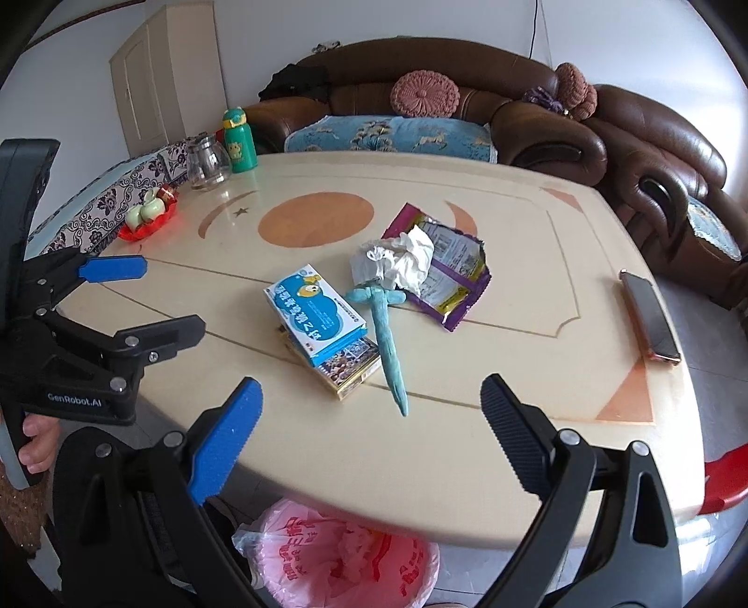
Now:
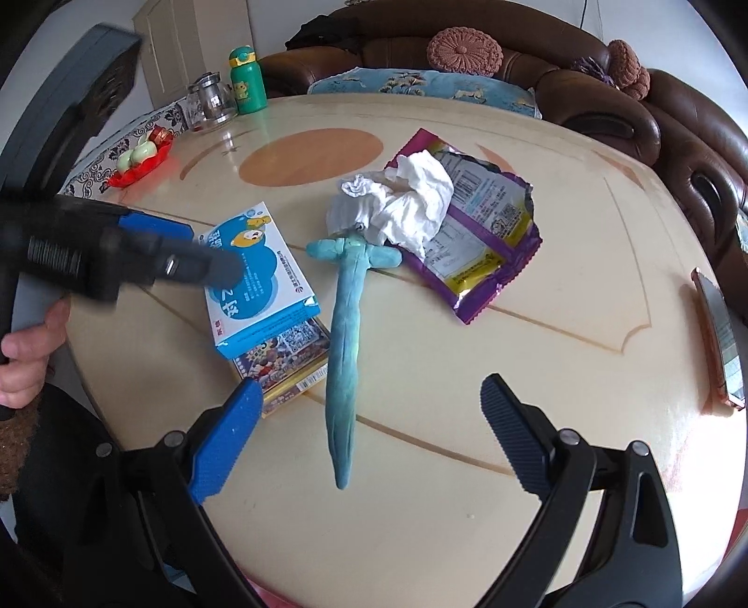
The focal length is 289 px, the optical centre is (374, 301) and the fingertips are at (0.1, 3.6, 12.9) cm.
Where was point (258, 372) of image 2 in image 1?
[337, 370]
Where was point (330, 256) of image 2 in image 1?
[363, 299]
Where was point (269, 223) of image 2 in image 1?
[321, 280]
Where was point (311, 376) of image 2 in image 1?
[368, 369]
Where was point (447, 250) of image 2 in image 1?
[433, 288]
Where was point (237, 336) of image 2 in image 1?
[323, 350]
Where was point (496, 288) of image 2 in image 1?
[466, 308]
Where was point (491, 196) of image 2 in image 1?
[458, 251]
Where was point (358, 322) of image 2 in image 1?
[392, 336]
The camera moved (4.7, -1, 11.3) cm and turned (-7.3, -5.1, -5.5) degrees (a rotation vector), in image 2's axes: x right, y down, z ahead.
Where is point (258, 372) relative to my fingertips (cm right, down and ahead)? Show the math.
In image 1: (337, 370)
Lens distortion: too large to triangulate
Estimated depth ≈ 14.1 cm
Right of the camera ≈ -6.2 cm
Down from the camera ≈ 3.8 cm
Offset = (right, down, depth) − fingertips = (-6.2, 3.8, 14.1) − (0.1, 3.6, 12.9) = (-6.3, 0.2, 1.2) cm
Is that point where the fingertips would close? no
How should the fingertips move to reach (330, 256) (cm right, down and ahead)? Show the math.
In image 1: (363, 299)
Lens distortion: small
Without the rotation = (363, 299) rotated by (7.3, 5.1, 5.5) degrees = (391, 262)
Shift in x = 391 − 330 = 61 px
Pixels from centre = 391 − 374 = 17 px
Depth = (focal length × move right − pixels from centre × move ahead) ÷ shift = (289 × 4.7 − 17 × 11.3) ÷ 61 = (1358.3 − 192.1) ÷ 61 = 1166.2 ÷ 61 = 19.1 cm
Right of the camera = (x − centre x) × depth ÷ focal length = (330 − 374) × 19.1 ÷ 289 = -2.9 cm
Down from the camera = (y − centre y) × depth ÷ focal length = (256 − 301) × 19.1 ÷ 289 = -3.0 cm
Offset = (right, down, depth) − fingertips = (-2.9, -3.0, 19.1) − (0.1, 3.6, 12.9) = (-3.0, -6.6, 6.2) cm
Is that point where the fingertips would close? no
